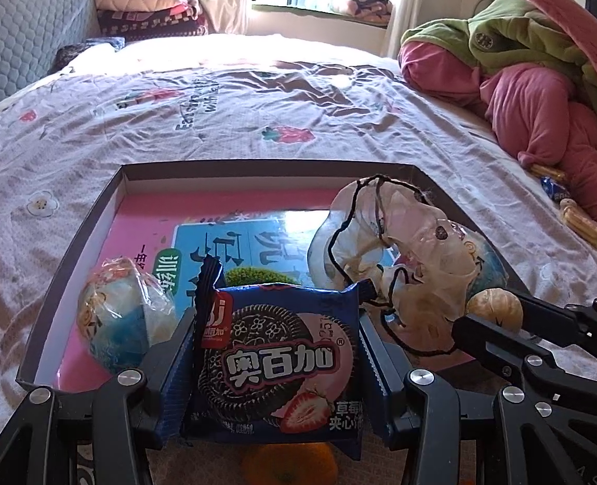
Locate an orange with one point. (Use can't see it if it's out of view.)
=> (290, 473)
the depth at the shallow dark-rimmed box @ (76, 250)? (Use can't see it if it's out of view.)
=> Approximately 0.177 m
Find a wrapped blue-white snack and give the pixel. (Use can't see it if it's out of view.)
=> (125, 317)
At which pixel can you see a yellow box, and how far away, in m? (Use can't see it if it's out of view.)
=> can't see it
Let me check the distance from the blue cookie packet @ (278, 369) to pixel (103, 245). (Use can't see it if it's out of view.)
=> Approximately 0.195 m
